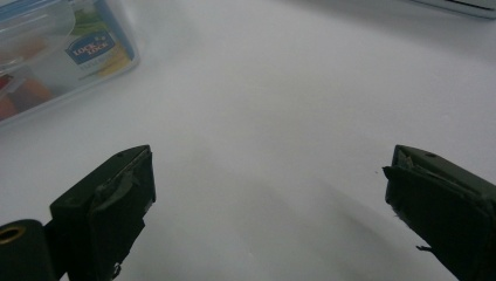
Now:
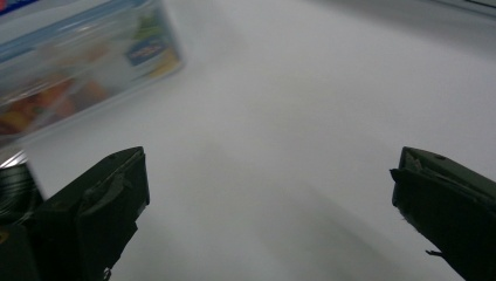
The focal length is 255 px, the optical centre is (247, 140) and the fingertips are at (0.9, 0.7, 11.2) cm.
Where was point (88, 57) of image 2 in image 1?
[22, 53]
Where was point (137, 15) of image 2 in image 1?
[74, 9]
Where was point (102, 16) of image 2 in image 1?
[30, 9]
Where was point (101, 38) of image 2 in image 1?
[32, 32]
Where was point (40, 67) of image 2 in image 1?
out of view
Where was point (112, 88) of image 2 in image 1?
[58, 87]
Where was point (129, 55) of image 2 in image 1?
[72, 52]
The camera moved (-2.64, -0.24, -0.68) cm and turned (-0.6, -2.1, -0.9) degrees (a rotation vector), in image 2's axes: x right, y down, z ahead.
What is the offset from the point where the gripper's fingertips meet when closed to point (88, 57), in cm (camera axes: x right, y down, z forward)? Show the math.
Same point in image 1: (22, 53)
Lens distortion: small
Corrected for the turn = (22, 53) rotated by (0.6, 2.1, 0.9) degrees = (39, 49)
Parallax in x = 39 - 88 = -49 px
Pixels from centre = 39 - 247 = -208 px
Depth = (focal length × move right - pixels from centre × move ahead) / parallax = (255 × (-2.64) - (-208) × (-0.68)) / (-49) = (-673.2 - 141.44) / (-49) = -814.64 / (-49) = 16.6 cm
Right of the camera = (x - centre x) × depth / focal length = (88 - 247) × 16.6 / 255 = -10.4 cm
Down from the camera = (y - centre y) × depth / focal length = (57 - 140) × 16.6 / 255 = -5.4 cm
Offset = (right, down, depth) - fingertips = (-10.4, -5.4, 16.6) - (0.9, 0.7, 11.2) = (-11.3, -6.1, 5.4) cm
If I closed now, would that point be between the fingertips? no
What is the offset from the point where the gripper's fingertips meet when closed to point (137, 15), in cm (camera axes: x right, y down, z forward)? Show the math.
Same point in image 1: (74, 9)
Lens distortion: small
Corrected for the turn = (74, 9) rotated by (0.6, 2.1, 0.9) degrees = (88, 6)
Parallax in x = 88 - 137 = -49 px
Pixels from centre = 88 - 247 = -159 px
Depth = (focal length × move right - pixels from centre × move ahead) / parallax = (255 × (-2.64) - (-159) × (-0.68)) / (-49) = (-673.2 - 108.12) / (-49) = -781.32 / (-49) = 15.9 cm
Right of the camera = (x - centre x) × depth / focal length = (137 - 247) × 15.9 / 255 = -6.9 cm
Down from the camera = (y - centre y) × depth / focal length = (15 - 140) × 15.9 / 255 = -7.8 cm
Offset = (right, down, depth) - fingertips = (-6.9, -7.8, 15.9) - (0.9, 0.7, 11.2) = (-7.8, -8.5, 4.7) cm
If I closed now, would that point be between the fingertips? no
